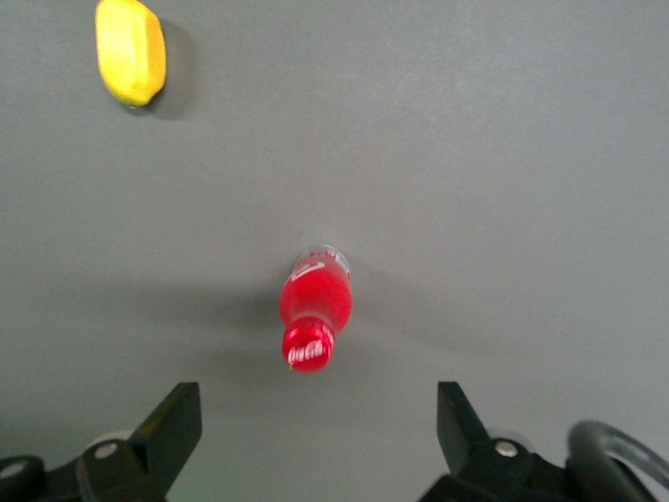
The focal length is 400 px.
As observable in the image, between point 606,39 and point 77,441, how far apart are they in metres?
0.647

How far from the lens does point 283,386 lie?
0.410 m

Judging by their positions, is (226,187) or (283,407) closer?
(226,187)

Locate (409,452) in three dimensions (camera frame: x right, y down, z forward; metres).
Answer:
(0.074, 0.214, 0.427)

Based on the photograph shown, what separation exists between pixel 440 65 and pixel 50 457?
552 mm

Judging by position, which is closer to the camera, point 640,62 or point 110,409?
point 640,62

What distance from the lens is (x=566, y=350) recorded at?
41.1cm

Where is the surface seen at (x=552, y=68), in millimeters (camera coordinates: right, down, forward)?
(193, -166, 361)

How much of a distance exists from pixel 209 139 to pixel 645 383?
505mm

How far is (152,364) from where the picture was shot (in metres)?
0.403

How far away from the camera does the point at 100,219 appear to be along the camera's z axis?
37.6 centimetres

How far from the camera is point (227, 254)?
385 millimetres

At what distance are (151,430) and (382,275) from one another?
0.984 feet

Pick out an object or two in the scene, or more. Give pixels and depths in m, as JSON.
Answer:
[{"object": "coke bottle", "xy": [315, 307], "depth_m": 0.232}]

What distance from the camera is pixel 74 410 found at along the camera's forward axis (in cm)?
41.0

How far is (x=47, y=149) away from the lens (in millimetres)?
364

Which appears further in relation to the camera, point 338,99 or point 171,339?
point 171,339

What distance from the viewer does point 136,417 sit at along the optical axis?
16.24 inches
